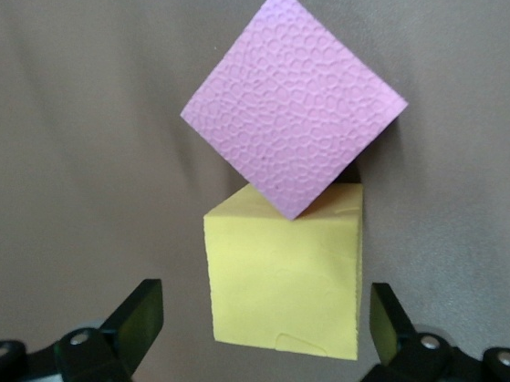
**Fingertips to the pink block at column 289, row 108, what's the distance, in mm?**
92

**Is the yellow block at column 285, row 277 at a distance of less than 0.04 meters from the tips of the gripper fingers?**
yep

